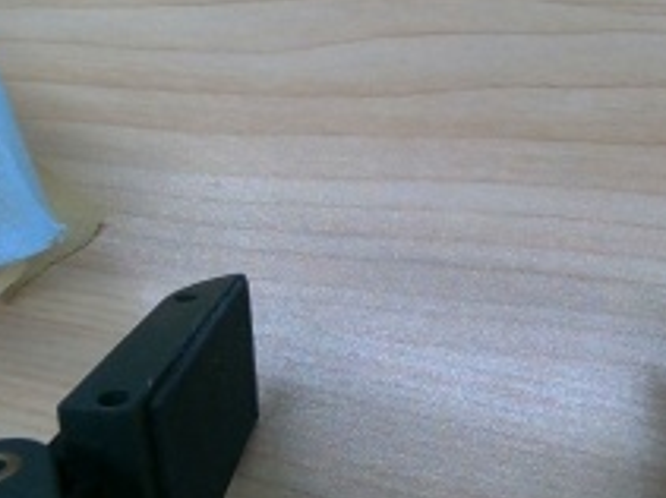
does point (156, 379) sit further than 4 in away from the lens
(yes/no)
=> No.
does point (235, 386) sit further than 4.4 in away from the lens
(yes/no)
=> No.
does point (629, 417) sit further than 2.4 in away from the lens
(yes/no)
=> Yes.
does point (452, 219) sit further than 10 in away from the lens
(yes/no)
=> No.
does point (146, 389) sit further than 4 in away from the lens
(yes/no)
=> No.
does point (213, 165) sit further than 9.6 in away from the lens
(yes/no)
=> No.
